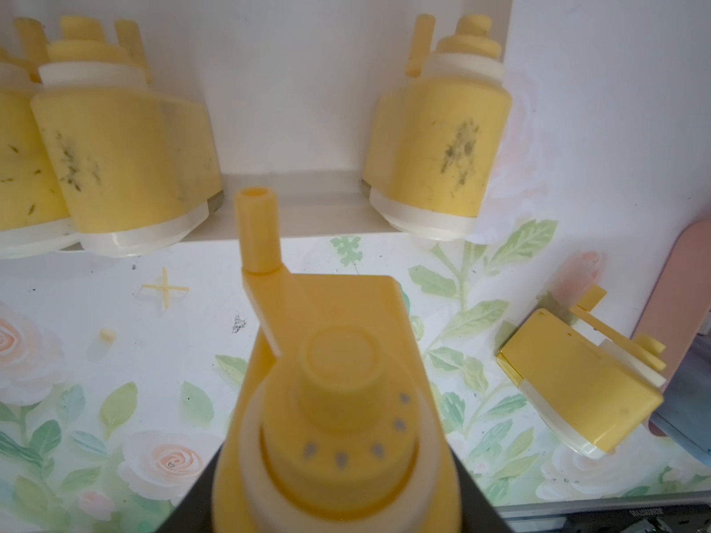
| the surface at (x=669, y=463) range from camera (cm) | 38.9 |
| the surface at (x=574, y=407) range from camera (cm) | 21.9 |
| the surface at (x=665, y=220) range from camera (cm) | 26.0 |
| the surface at (x=618, y=399) range from camera (cm) | 20.8 |
| the surface at (x=442, y=400) range from camera (cm) | 30.1 |
| the surface at (x=546, y=415) range from camera (cm) | 23.1 |
| viewer distance to the surface at (x=257, y=367) (cm) | 7.8 |
| d(the surface at (x=546, y=415), the surface at (x=442, y=400)) (cm) | 9.2 |
